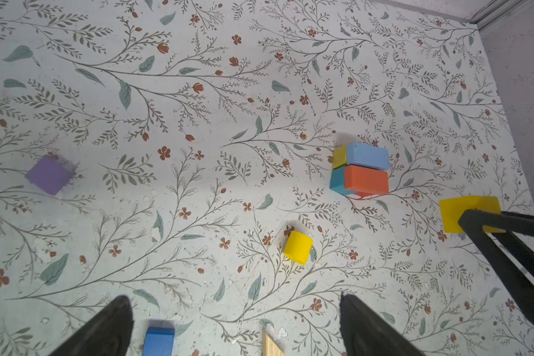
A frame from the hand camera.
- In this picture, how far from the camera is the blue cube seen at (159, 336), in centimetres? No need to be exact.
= 24
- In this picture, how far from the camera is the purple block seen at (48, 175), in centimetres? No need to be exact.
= 24
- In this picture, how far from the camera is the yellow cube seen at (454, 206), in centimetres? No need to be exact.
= 21
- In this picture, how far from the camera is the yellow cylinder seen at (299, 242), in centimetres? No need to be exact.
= 28
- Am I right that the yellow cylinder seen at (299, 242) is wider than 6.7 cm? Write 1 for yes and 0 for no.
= 0
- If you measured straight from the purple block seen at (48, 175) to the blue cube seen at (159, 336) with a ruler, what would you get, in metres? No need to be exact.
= 0.20
